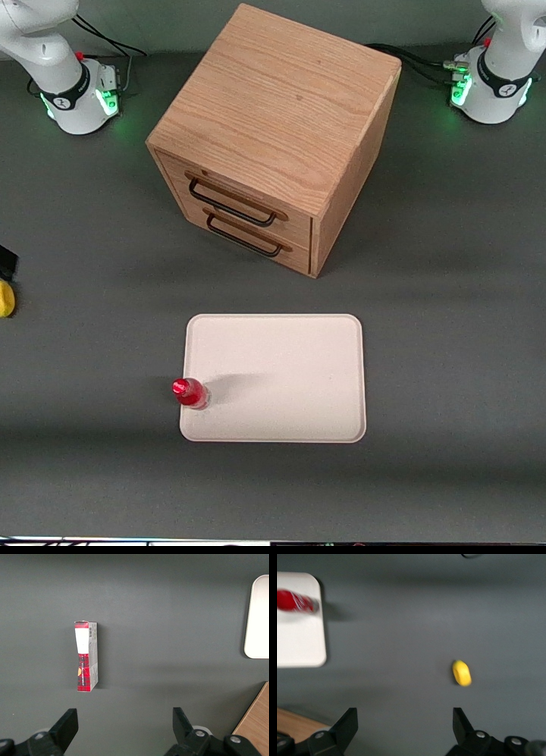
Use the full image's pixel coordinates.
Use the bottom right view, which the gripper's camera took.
Estimate, in the real 3D scene, the distance from the bottle at <295, 601> to the tray at <302, 638>.
13.8 cm
What distance separates the bottle at <295, 601> from the camera?
37.5 cm
The tray at <302, 638> is how far from the camera?
47.7 cm
distance the spot at <515, 622> and the spot at <321, 579>
62.8 cm
Please report the distance between the lens and the spot at <321, 579>.
45.9 cm
